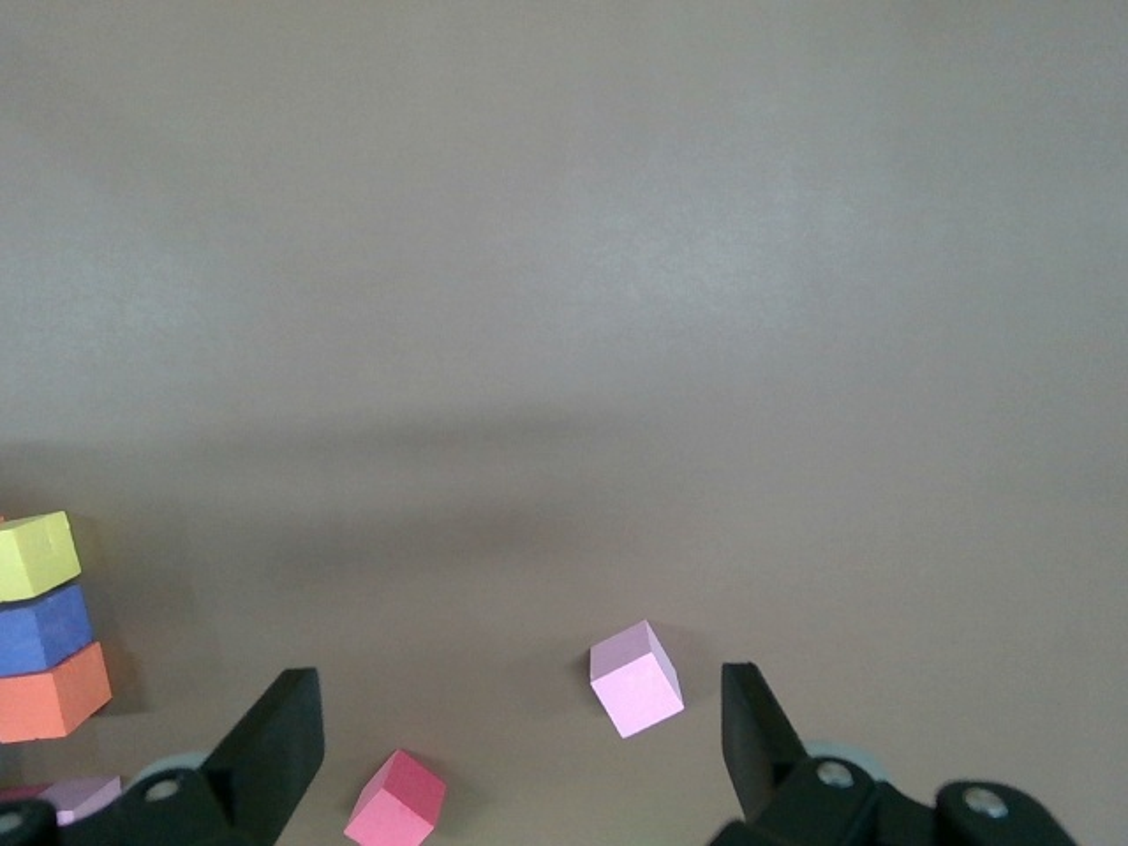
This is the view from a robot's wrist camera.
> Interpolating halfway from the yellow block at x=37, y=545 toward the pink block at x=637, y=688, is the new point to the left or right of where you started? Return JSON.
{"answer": "right"}
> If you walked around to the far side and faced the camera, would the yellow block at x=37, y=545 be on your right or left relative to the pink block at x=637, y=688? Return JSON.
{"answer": "right"}
